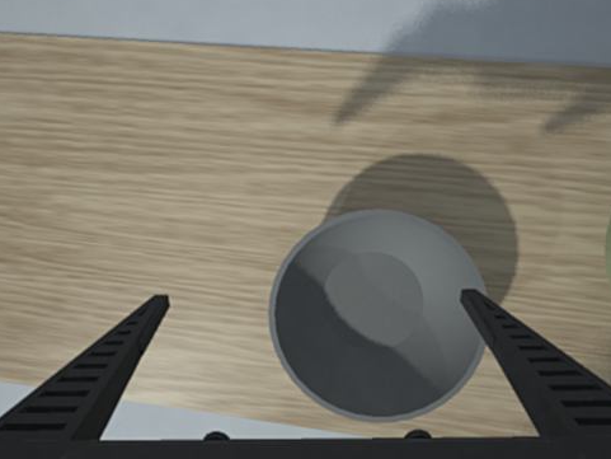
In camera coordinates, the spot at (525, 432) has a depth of 9 inches.
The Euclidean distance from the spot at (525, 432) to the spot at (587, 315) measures 3 inches.
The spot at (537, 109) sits 8 inches from the camera.
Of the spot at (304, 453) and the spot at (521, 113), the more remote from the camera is the spot at (521, 113).
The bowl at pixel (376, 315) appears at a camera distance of 9 inches.
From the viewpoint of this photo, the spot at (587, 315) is 8 inches away.
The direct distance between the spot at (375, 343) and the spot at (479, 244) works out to 3 inches.
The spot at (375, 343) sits 9 inches from the camera.
